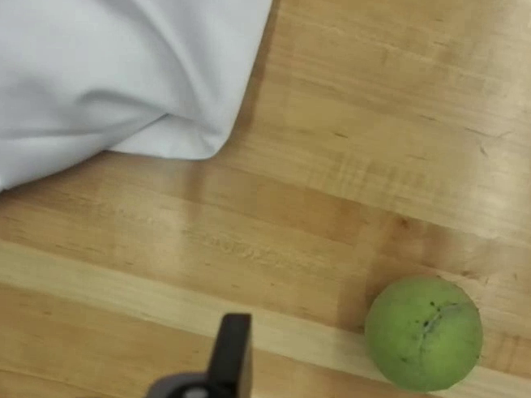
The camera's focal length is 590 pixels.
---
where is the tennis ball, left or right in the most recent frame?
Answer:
right
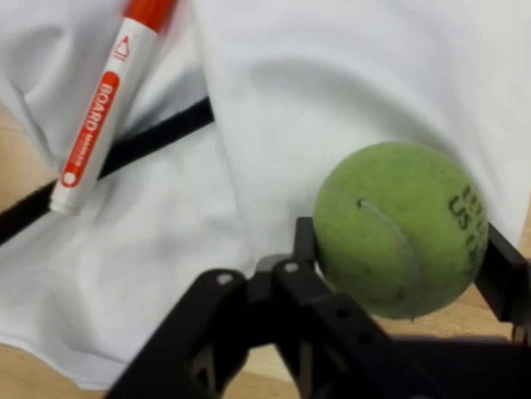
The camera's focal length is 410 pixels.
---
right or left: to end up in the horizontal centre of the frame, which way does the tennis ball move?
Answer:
left
